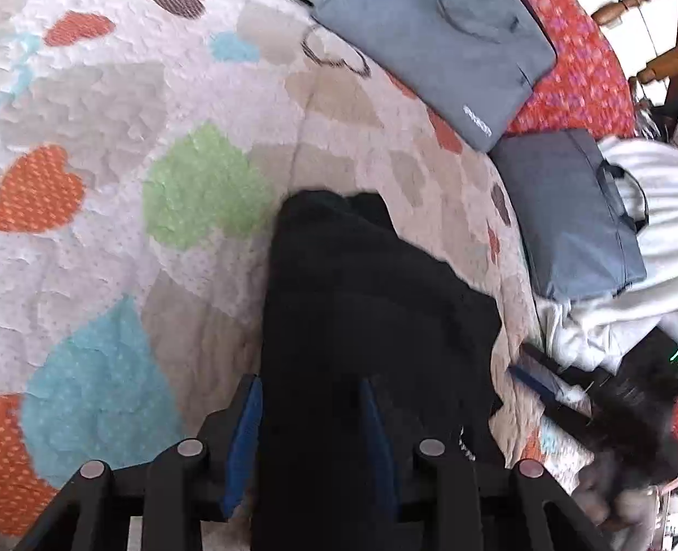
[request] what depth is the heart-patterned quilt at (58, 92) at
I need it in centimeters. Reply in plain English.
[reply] Maybe 13.5 centimeters.
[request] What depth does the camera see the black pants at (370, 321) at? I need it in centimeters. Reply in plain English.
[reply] Roughly 15.7 centimeters.
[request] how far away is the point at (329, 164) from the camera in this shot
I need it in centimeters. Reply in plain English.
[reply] Maybe 26.1 centimeters.
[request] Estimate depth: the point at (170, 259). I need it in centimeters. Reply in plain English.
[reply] Looks like 15.5 centimeters.
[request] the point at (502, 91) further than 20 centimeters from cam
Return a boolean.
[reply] true
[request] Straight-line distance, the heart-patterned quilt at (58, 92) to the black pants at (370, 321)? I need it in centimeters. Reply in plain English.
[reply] Approximately 24.1 centimeters.
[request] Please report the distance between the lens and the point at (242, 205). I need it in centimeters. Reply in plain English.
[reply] Approximately 19.6 centimeters.
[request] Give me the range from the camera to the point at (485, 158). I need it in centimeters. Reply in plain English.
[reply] Around 56.1 centimeters.
